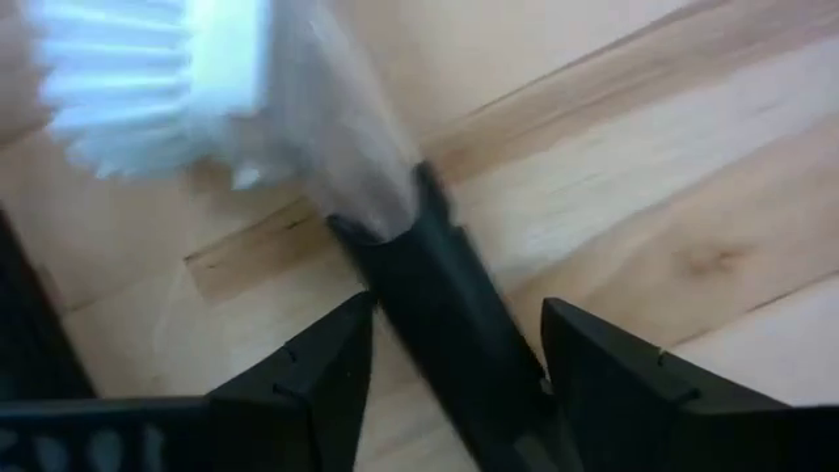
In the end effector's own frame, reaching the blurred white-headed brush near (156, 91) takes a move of 0.064 meters to the left, 0.054 meters up and 0.007 meters back.
